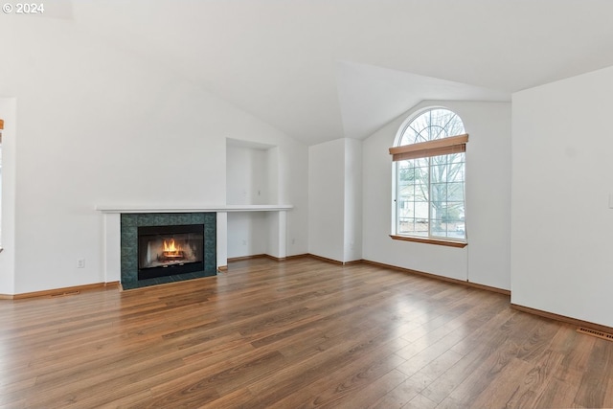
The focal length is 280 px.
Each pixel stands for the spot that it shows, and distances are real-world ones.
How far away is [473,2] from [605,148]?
1785 millimetres

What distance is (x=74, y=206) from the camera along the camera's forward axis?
355 cm

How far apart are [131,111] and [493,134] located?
4956mm

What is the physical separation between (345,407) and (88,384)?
5.21ft

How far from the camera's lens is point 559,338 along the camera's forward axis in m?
2.35

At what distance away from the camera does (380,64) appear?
3.13 meters

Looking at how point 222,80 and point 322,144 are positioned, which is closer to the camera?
point 222,80

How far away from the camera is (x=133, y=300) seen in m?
3.22

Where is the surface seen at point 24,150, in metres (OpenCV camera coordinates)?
(-3.35, -0.64, 3.28)

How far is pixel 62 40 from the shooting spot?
11.3 ft

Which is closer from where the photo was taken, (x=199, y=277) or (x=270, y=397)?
(x=270, y=397)

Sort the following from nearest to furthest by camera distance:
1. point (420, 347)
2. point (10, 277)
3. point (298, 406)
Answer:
point (298, 406)
point (420, 347)
point (10, 277)

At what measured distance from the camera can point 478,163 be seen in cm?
377

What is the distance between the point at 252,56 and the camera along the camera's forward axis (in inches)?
138

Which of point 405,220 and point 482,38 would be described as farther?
point 405,220

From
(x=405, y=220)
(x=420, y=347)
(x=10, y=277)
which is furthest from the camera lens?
(x=405, y=220)

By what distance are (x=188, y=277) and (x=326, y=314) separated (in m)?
2.37

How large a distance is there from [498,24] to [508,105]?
1609 mm

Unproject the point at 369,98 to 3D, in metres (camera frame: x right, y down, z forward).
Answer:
(0.92, -1.56, 4.05)

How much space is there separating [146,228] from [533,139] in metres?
4.94

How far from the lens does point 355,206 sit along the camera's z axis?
5262mm

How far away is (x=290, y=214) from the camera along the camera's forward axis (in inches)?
223

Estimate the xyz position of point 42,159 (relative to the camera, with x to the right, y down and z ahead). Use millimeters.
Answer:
(-3226, -550, 3369)
